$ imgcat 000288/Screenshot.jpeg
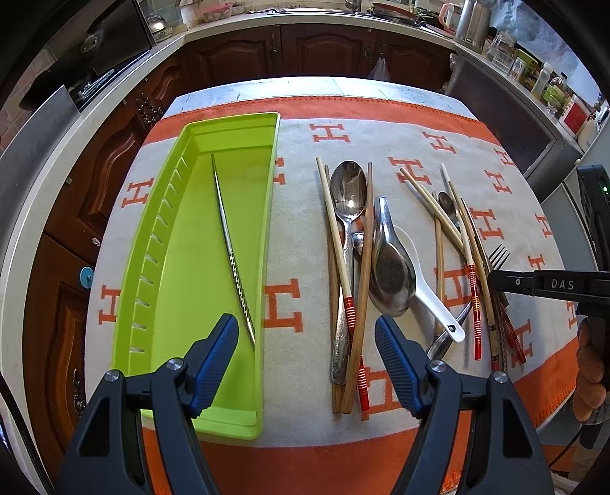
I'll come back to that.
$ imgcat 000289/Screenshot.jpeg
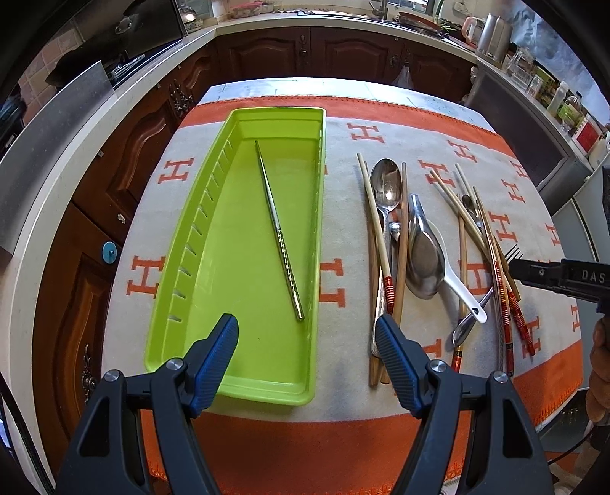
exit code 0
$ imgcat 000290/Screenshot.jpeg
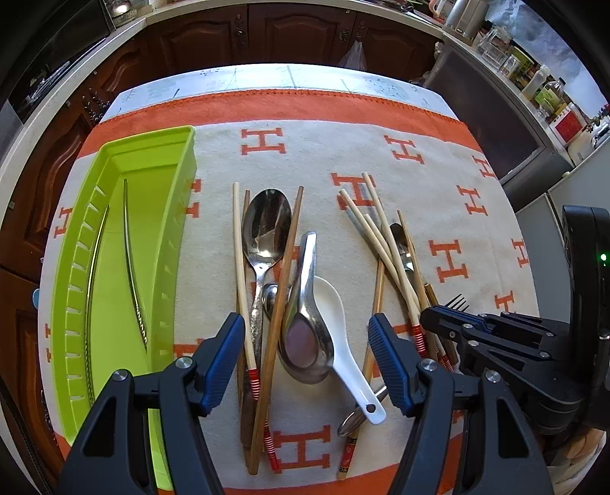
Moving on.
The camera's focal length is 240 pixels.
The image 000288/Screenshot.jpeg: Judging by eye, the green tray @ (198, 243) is 0.21 m from the camera.
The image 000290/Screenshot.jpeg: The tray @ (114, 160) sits 0.18 m from the camera.
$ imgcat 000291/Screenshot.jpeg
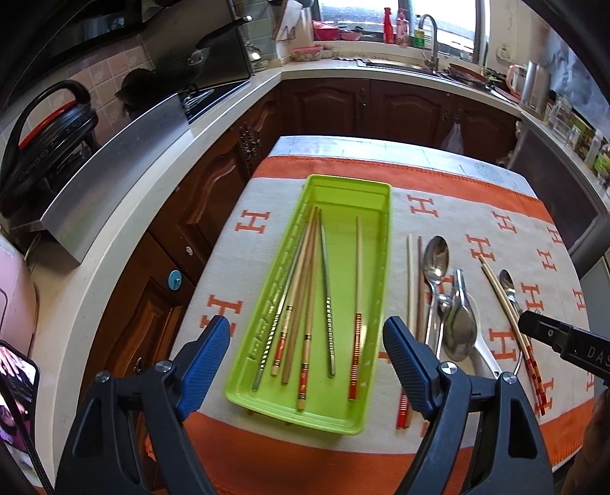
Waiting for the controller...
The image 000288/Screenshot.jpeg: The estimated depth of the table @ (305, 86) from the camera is 0.35 m.
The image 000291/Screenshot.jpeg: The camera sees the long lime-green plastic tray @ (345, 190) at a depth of 0.32 m.
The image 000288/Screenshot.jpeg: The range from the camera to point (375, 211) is 0.22 m.
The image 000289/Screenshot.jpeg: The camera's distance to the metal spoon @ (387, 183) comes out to 0.23 m.
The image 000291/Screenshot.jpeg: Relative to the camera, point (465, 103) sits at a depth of 0.63 m.
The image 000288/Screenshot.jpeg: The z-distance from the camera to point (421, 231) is 0.22 m.
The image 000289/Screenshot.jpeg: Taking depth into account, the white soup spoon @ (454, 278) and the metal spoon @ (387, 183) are 0.12 m apart.
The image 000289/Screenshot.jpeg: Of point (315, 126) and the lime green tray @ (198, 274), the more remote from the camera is point (315, 126).
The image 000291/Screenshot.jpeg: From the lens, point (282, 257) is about 0.26 m away.
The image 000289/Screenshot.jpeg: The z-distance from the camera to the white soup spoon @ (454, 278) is 0.19 m.
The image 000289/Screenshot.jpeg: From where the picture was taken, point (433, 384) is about 0.07 m away.
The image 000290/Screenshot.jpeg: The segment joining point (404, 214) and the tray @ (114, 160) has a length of 0.32 m.
